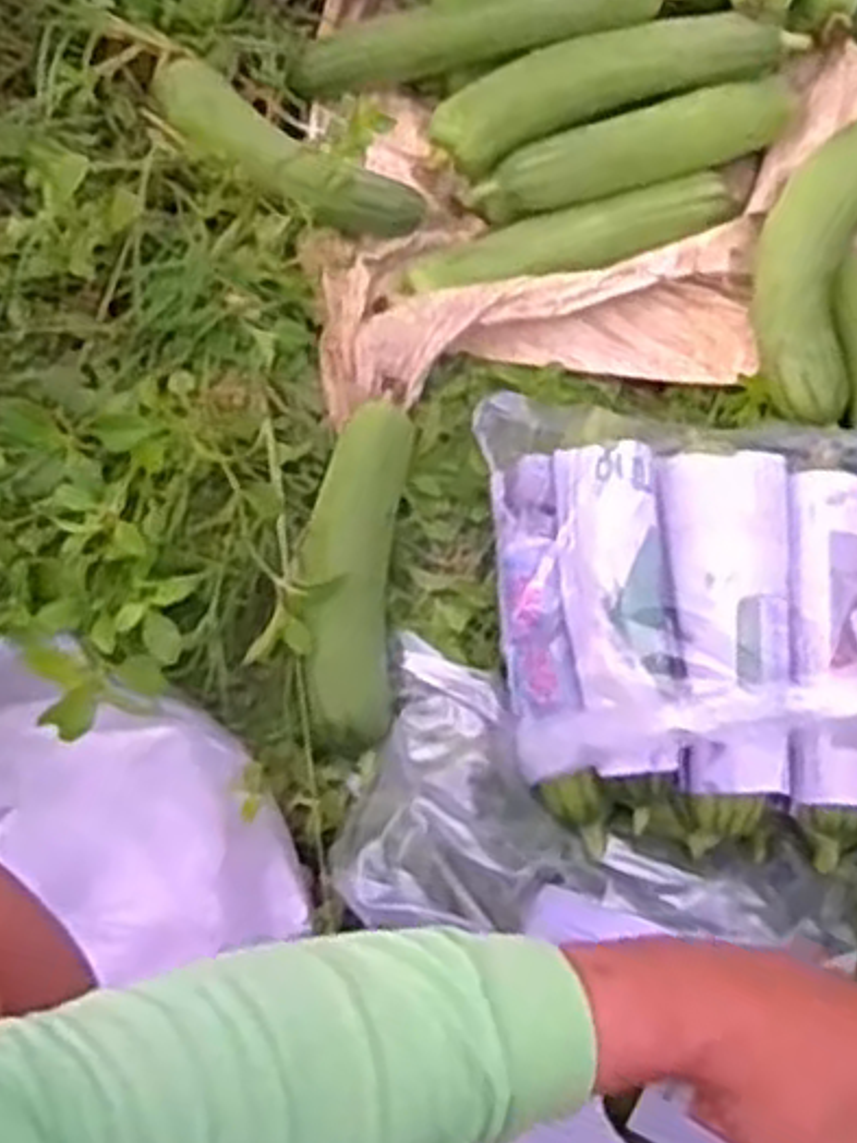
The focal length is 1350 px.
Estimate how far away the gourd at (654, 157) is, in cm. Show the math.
Edges: (476, 190), (797, 106)
Actual size ~ 23.4 cm
Size in the image = sqrt((797 - 476)**2 + (190 - 106)**2) = 332 px
Distance = focal length * actual size / size in the image = 1350 * 23.4 / 332 = 95.2 cm
